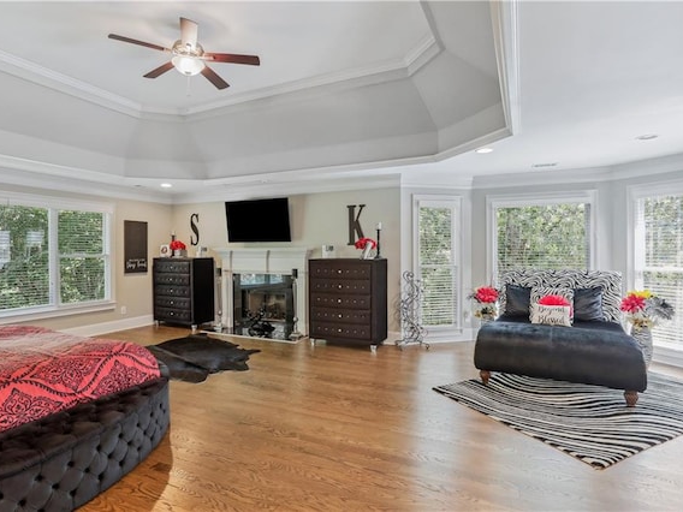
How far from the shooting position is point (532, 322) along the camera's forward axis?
171 inches

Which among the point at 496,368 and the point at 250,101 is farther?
the point at 250,101

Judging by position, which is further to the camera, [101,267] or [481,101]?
[101,267]

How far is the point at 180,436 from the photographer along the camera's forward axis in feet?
9.56

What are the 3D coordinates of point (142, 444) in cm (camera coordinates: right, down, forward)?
(-134, 126, 255)

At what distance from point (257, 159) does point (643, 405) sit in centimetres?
549

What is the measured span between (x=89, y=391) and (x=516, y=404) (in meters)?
3.45

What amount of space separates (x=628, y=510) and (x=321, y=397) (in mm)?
2348

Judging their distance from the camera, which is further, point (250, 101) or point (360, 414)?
point (250, 101)

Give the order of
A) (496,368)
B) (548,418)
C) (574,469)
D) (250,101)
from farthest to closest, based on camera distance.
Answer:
(250,101) → (496,368) → (548,418) → (574,469)

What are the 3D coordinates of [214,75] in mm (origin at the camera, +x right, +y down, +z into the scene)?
(-1111, -1583, 3330)

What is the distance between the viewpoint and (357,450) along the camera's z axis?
2737 millimetres

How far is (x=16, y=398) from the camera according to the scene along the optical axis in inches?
80.5

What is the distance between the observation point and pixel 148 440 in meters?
2.62

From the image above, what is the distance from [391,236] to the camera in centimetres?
584

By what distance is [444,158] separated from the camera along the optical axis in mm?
4729

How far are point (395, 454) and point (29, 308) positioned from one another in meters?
5.56

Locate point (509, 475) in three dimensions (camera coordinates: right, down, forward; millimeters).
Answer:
(1059, 1387, 2464)

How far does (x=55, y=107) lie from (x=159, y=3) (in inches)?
98.9

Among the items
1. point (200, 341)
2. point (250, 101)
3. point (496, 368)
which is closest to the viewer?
point (496, 368)

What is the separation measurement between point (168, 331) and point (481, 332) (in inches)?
204

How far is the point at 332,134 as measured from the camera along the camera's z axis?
17.2 feet

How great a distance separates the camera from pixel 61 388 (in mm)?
2275
